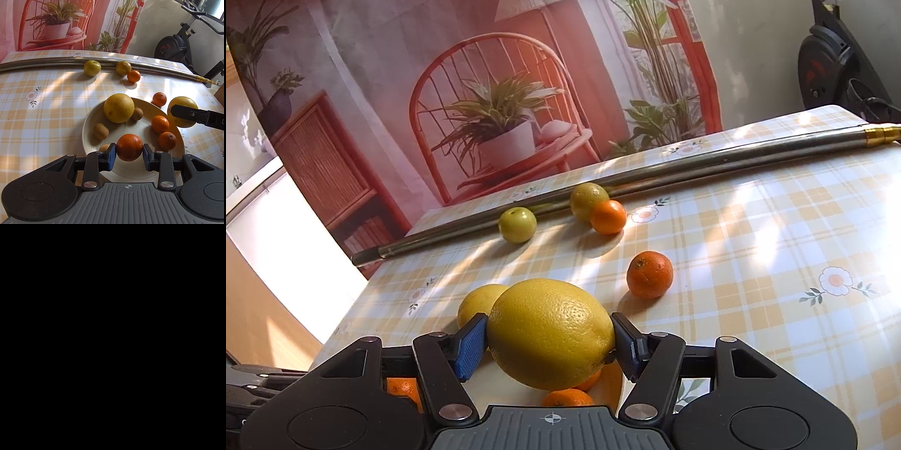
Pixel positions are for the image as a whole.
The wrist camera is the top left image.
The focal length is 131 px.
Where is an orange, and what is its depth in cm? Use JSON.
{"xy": [129, 146], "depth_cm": 13.3}
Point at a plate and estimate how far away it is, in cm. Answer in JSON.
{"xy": [89, 130], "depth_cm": 21.2}
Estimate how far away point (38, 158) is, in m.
0.165
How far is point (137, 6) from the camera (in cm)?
74.4
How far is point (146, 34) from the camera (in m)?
1.346
